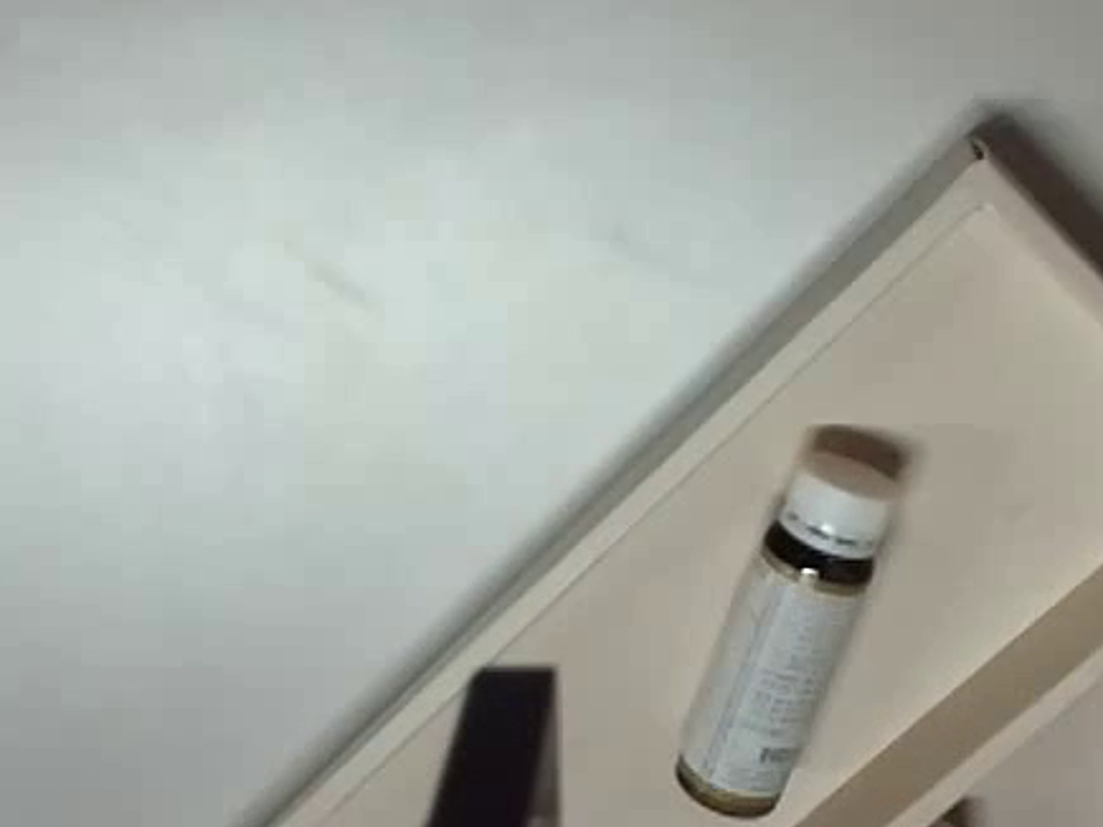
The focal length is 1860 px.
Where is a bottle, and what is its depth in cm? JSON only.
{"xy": [817, 559], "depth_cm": 37.4}
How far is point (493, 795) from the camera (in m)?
0.132
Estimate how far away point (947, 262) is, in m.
0.370
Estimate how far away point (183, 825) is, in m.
0.425
